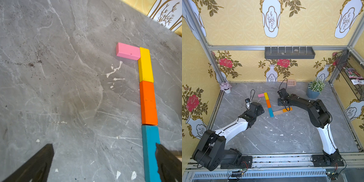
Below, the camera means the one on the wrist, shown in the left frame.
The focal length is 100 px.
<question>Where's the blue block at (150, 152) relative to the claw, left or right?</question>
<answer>right</answer>
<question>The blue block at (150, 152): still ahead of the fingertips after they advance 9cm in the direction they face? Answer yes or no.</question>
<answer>No.</answer>
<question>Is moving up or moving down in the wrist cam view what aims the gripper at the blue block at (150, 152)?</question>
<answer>down</answer>
